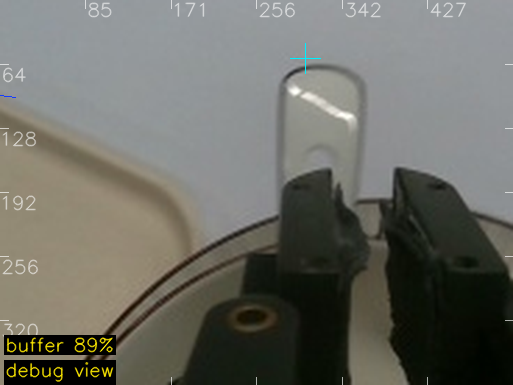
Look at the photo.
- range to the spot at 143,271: 208 millimeters
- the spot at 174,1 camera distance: 277 millimeters
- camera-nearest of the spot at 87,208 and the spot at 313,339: the spot at 313,339
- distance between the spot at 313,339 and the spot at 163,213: 145 millimeters
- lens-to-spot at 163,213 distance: 216 millimeters
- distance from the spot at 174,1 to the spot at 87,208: 110 millimeters
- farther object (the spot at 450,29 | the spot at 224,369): the spot at 450,29
